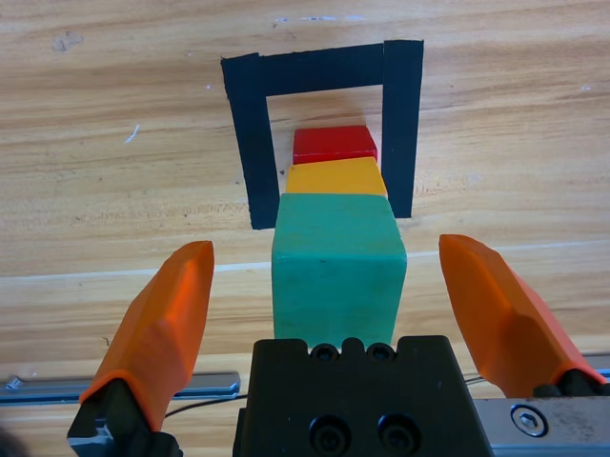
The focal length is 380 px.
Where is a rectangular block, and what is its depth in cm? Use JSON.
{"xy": [337, 252], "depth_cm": 11.0}
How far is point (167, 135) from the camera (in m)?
0.213
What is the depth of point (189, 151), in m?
0.218
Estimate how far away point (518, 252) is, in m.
0.252
